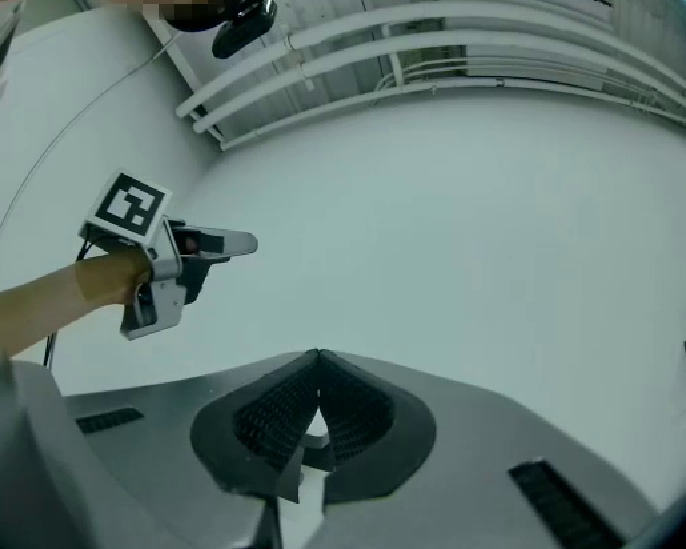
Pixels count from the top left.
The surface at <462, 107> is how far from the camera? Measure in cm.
77.8 centimetres

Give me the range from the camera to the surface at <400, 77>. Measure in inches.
31.6 inches

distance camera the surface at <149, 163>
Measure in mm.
824 millimetres

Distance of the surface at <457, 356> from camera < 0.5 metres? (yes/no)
Yes

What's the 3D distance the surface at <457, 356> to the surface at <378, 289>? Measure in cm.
22.0 centimetres

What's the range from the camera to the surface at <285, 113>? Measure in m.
1.270 metres

